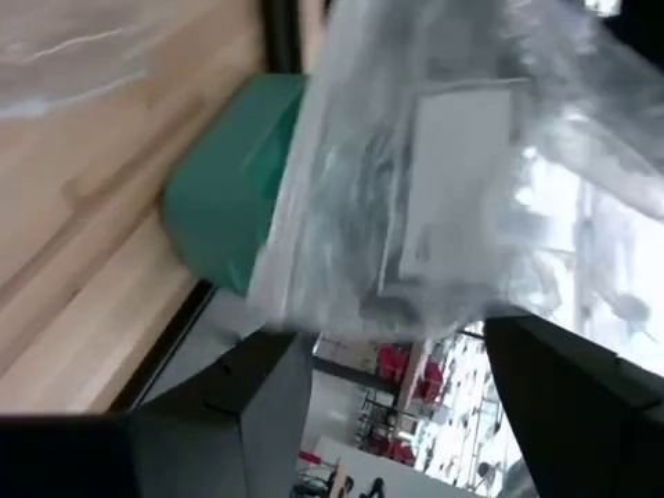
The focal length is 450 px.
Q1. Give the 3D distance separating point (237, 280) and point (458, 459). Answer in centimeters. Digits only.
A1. 430.5

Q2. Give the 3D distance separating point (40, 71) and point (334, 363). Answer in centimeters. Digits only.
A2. 249.0

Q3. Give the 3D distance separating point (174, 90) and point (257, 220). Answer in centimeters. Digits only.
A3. 15.3

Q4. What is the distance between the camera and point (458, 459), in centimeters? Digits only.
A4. 409.8

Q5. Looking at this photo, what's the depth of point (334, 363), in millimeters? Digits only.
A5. 2633

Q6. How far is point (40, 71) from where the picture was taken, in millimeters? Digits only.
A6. 274

